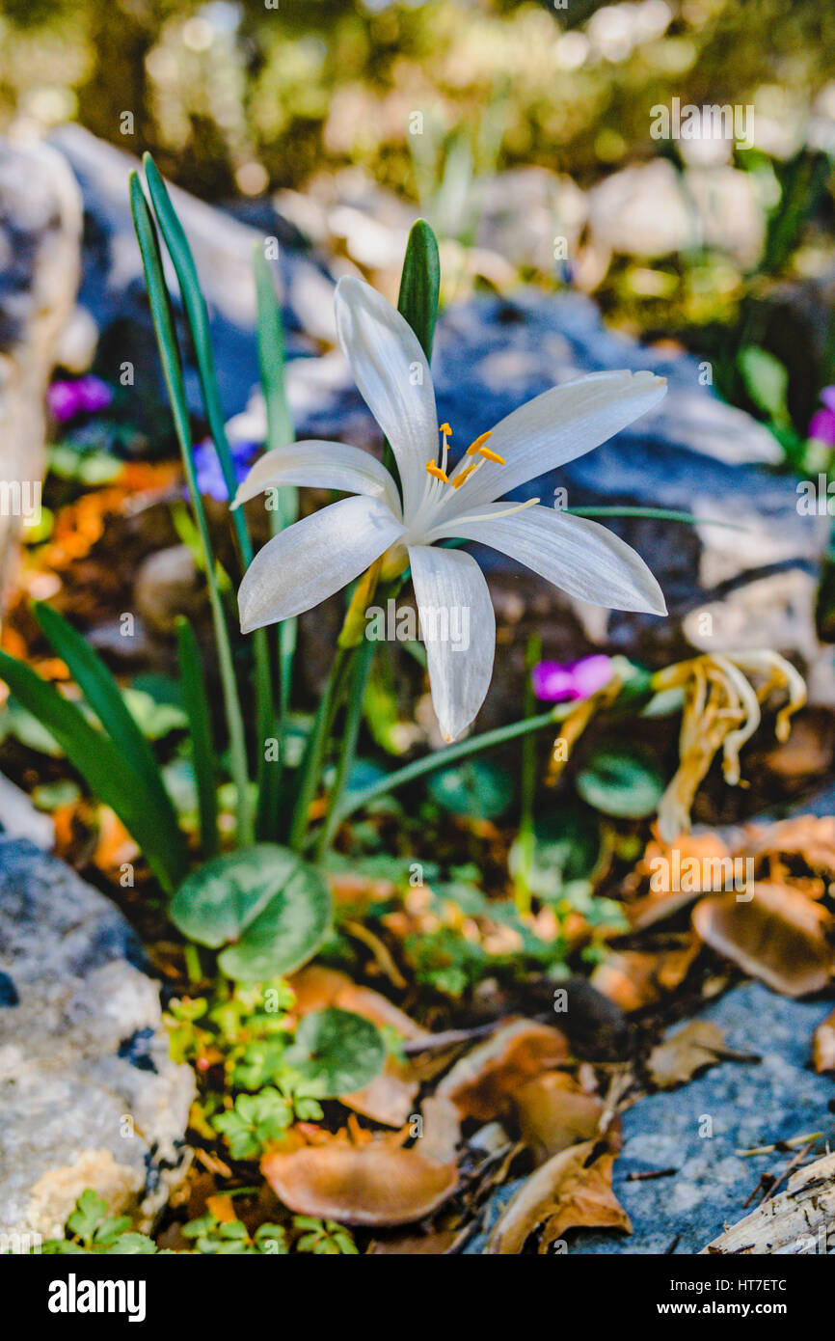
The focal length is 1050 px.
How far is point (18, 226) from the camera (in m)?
0.287
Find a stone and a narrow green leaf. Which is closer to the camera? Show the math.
Stone: pixel (212, 267), depth ~ 37.0 cm
Narrow green leaf: pixel (213, 417), depth ~ 18.9 cm
Comparison: 18.9 < 37.0
Closer: narrow green leaf
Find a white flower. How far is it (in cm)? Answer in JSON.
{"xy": [443, 503], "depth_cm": 16.1}
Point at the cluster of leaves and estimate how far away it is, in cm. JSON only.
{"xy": [199, 1231], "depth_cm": 16.6}
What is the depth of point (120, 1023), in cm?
18.1
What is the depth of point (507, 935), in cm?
23.3
